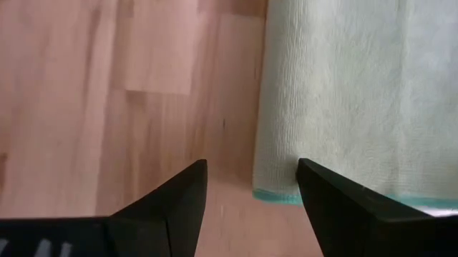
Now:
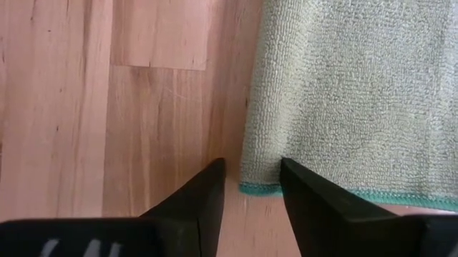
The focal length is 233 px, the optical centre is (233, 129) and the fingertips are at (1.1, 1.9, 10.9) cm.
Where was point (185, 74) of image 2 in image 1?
[172, 98]
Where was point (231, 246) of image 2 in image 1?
[209, 247]
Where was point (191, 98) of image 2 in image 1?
[177, 117]
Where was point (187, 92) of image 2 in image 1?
[174, 113]
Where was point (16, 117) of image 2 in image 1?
[24, 133]
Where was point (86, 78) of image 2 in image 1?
[87, 100]
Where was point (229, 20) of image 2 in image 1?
[210, 56]
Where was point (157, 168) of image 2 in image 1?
[146, 178]
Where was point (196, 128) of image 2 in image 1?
[180, 144]
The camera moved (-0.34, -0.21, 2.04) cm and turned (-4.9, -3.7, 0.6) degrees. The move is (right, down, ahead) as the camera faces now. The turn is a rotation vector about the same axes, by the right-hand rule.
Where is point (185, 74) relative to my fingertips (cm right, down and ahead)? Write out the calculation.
Match in image 1: (172, 98)
Lens distortion: small
Without the rotation = (172, 98) rotated by (4.9, 3.7, -0.6) degrees = (187, 79)
Disparity in y = 79 − 74 = 5 px, too small to triangulate
Estimated depth ≈ 10.2 cm
Right of the camera = (x − centre x) × depth ÷ focal length = (185 − 233) × 10.2 ÷ 233 = -2.1 cm
Down from the camera = (y − centre y) × depth ÷ focal length = (74 − 129) × 10.2 ÷ 233 = -2.4 cm
From the fingertips = (right, down, depth) − fingertips = (-2.1, -2.4, 10.2) − (1.1, 1.9, 10.9) = (-3.2, -4.3, -0.7) cm
Would closing now pinch that exact spot? no
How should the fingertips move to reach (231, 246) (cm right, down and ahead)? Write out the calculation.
Match in image 1: (209, 247)
Lens distortion: small
Without the rotation = (209, 247) rotated by (4.9, 3.7, -0.6) degrees = (226, 223)
Disparity in y = 223 − 246 = -23 px
Pixels from centre = 223 − 129 = 94 px
Depth = (focal length × move down − pixels from centre × move ahead) ÷ disparity = (233 × (-0.21) − 94 × 2.04) ÷ (-23) = (-48.93 − 191.76) ÷ (-23) = -240.69 ÷ (-23) = 10.5 cm
Right of the camera = (x − centre x) × depth ÷ focal length = (231 − 233) × 10.5 ÷ 233 = -0.1 cm
Down from the camera = (y − centre y) × depth ÷ focal length = (246 − 129) × 10.5 ÷ 233 = 5.3 cm
From the fingertips = (right, down, depth) − fingertips = (-0.1, 5.3, 10.5) − (1.1, 1.9, 10.9) = (-1.2, 3.4, -0.4) cm
Would closing now pinch that exact spot? no
